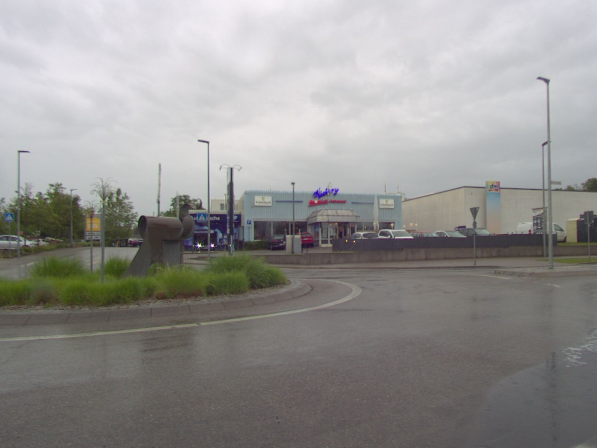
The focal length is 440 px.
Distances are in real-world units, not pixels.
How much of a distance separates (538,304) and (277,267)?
724 cm

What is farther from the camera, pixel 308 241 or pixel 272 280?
pixel 308 241

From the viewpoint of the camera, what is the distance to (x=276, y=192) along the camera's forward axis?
159 ft

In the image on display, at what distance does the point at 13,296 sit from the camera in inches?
410

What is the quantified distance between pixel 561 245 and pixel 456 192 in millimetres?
19176

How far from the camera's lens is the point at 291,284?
1285 centimetres

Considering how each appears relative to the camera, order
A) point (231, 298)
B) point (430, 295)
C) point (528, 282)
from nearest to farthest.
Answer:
1. point (231, 298)
2. point (430, 295)
3. point (528, 282)

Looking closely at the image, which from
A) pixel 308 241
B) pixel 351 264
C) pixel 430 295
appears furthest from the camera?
pixel 308 241

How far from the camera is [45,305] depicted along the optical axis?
32.7 ft

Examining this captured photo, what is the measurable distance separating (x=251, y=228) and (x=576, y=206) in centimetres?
3945

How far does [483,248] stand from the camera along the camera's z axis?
30.6 metres

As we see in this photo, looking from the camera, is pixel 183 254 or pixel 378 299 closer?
pixel 378 299

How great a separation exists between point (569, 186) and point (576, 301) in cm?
5031

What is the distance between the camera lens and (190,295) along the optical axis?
423 inches

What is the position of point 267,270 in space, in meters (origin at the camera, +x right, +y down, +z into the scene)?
(-0.92, 1.34, 13.16)

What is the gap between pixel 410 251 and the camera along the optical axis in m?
29.4

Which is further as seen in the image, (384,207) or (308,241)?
(384,207)

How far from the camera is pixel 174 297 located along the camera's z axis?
33.6 ft

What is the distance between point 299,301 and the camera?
34.5 feet

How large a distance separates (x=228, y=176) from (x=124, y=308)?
2338 centimetres

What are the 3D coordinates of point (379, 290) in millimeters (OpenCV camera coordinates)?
(2300, 1835, 12264)

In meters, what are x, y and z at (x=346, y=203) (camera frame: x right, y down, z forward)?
(5.55, -2.30, 49.95)

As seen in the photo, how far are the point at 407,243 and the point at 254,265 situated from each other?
18518 mm
